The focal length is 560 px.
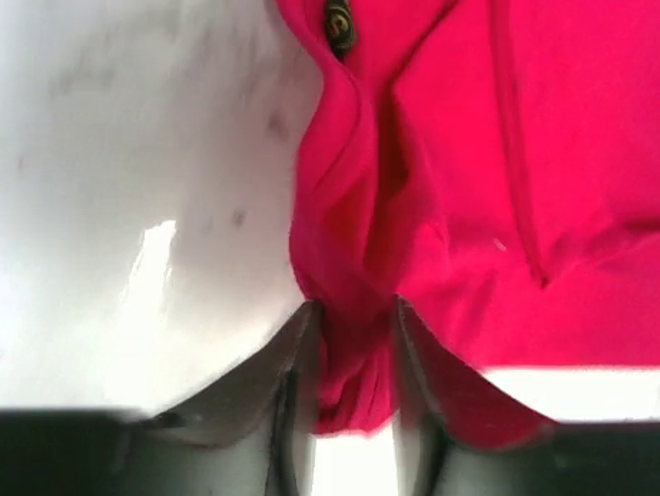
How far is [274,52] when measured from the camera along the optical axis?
17.8 centimetres

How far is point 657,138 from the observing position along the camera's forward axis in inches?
12.01

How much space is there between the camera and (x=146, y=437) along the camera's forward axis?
0.034 m

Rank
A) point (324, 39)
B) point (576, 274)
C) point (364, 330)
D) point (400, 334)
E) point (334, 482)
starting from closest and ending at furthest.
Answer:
point (400, 334) < point (364, 330) < point (324, 39) < point (334, 482) < point (576, 274)

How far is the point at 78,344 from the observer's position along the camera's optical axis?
0.180 metres

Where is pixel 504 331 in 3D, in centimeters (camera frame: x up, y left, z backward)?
(-4.3, -9.1, -28.8)

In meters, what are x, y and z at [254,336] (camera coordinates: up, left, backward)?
(-0.033, 0.028, -0.213)

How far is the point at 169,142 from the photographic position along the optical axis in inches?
6.77

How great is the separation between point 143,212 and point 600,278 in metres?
0.257

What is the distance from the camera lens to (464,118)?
234 mm

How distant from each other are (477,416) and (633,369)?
1.262 feet

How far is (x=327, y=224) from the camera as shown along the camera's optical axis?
0.176 m

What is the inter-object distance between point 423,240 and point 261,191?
6.5 centimetres

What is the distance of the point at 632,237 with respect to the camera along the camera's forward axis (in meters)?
0.311

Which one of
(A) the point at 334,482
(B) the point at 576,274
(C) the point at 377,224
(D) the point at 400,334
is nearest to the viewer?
(D) the point at 400,334

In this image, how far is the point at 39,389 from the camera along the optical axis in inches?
7.05

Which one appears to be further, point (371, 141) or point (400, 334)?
point (371, 141)

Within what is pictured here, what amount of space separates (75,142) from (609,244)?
0.884 ft

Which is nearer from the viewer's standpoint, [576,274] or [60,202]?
[60,202]

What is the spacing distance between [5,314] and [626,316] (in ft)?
1.098

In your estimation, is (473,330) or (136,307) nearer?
(136,307)

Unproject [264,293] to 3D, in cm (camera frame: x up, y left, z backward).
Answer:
(-1.7, 2.4, -20.9)

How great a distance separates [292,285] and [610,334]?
23.5 centimetres
